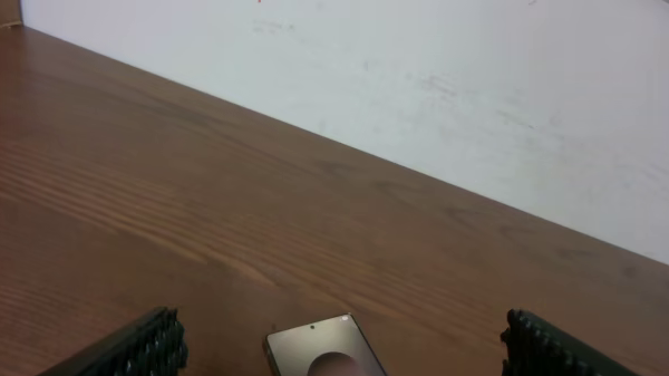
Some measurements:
> The phone sideways from the fingers: how far? Give it in cm.
1.9 cm left
> To point my fingers straight at the phone, up or down in my image?
down
> What's the approach-axis offset to the phone from the fingertips? Give it in cm.
10.8 cm
